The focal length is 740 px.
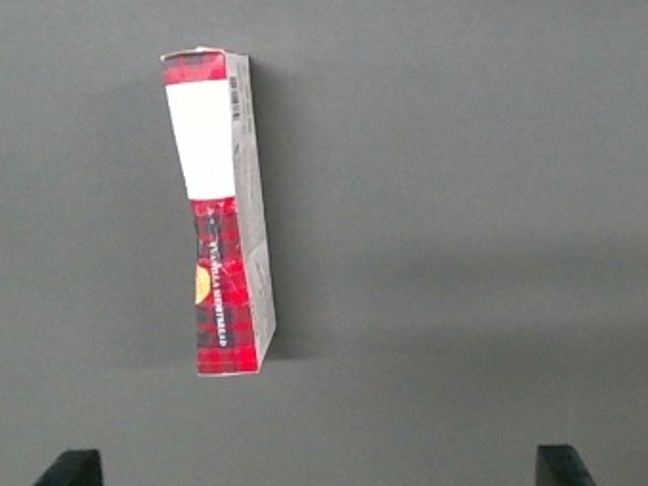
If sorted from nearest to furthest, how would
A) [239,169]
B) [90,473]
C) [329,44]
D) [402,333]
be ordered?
[90,473]
[239,169]
[329,44]
[402,333]

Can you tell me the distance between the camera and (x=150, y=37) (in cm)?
51.6

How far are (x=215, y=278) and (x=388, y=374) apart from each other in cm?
16.2

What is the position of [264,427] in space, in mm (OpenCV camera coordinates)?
(-45, 142, 580)

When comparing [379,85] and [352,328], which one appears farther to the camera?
[352,328]

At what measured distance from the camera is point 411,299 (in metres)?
0.550

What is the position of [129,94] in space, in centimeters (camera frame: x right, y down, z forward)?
(-13.7, -10.5, 52.7)

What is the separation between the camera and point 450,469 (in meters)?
0.581

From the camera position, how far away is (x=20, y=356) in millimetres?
579

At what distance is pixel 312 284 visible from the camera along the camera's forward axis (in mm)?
553

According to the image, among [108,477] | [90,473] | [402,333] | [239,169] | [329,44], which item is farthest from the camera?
[108,477]

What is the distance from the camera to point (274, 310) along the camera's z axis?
0.558 metres

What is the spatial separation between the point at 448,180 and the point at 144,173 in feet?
0.717

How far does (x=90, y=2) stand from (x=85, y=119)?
81 mm

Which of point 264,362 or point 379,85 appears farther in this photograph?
point 264,362

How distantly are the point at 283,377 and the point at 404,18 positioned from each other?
10.97 inches

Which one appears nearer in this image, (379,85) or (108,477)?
(379,85)

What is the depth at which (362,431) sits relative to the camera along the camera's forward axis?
577mm

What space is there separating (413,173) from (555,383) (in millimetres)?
195

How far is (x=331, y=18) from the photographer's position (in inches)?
19.92

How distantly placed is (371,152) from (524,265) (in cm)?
14.0

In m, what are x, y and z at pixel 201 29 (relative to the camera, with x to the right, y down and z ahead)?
(-0.084, -0.148, 0.513)

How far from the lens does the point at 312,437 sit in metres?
0.580
